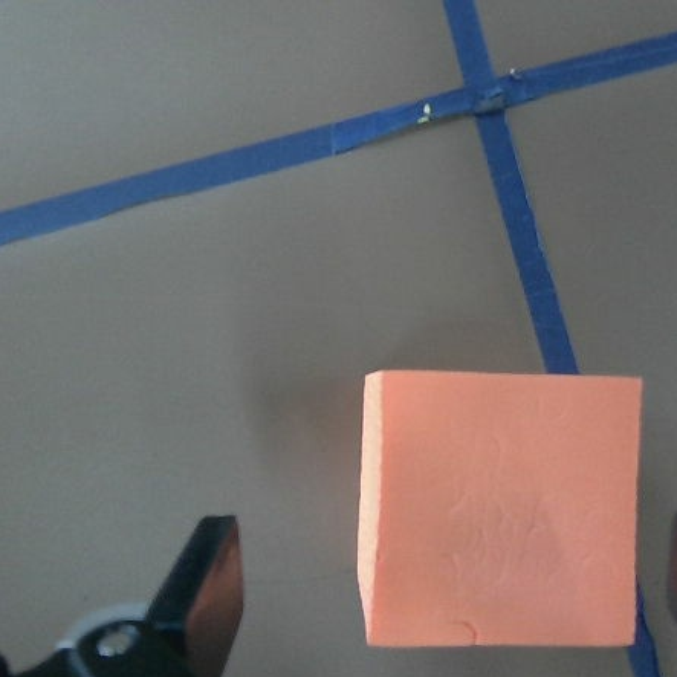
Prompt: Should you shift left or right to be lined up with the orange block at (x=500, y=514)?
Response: right

